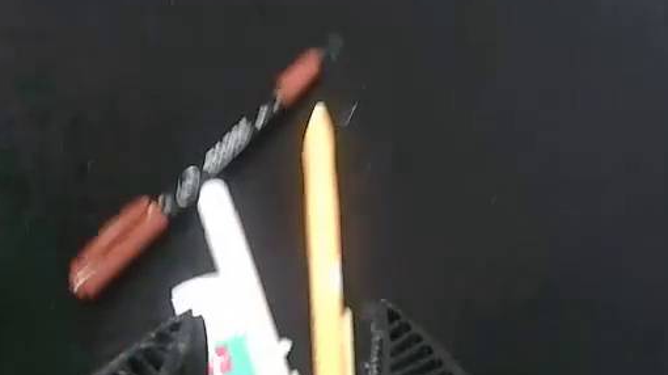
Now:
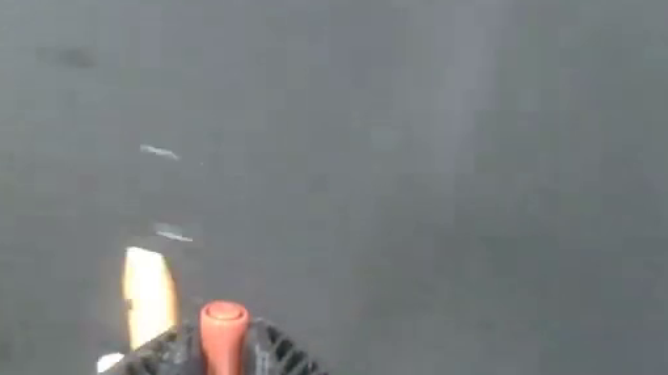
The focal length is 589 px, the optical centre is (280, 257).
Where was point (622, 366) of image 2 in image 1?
out of view
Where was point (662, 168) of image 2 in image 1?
out of view
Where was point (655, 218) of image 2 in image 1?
out of view
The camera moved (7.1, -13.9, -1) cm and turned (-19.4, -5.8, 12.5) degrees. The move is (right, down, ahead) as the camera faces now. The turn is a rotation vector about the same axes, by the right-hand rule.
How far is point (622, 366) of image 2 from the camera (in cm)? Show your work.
Same point in image 1: out of view, so can't triangulate
Depth ≈ 23.7 cm
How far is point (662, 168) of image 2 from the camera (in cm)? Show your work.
Same point in image 1: out of view, so can't triangulate
Depth ≈ 23.5 cm
